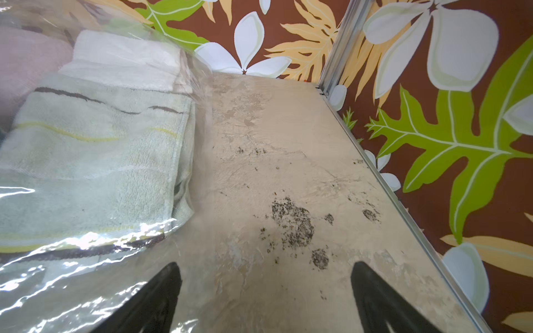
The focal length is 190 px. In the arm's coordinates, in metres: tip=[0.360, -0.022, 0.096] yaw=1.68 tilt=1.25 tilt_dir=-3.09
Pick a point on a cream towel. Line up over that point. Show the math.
Cream towel: at (95, 155)
Spot straight below the gripper: (247, 308)
Gap right in the picture ≈ -0.158 m
Gap up in the picture ≈ 0.099 m
Picture right, in the arm's axes = (cos(yaw), sin(yaw)) = (cos(1.68), sin(1.68)) = (-0.109, 0.994)
Picture up, in the arm's axes = (-sin(yaw), cos(yaw)) = (-0.994, -0.109)
Move = gap right × picture right + gap up × picture up = -0.158 × (-0.109, 0.994) + 0.099 × (-0.994, -0.109) = (-0.081, -0.168) m
New position = tip + move = (0.360, -0.022) + (-0.081, -0.168) = (0.279, -0.190) m
Length of the move = √((-0.081)² + (-0.168)²) = 0.187 m
Lined up before moving (within 0.02 m)? 0.187 ≥ 0.02, so no
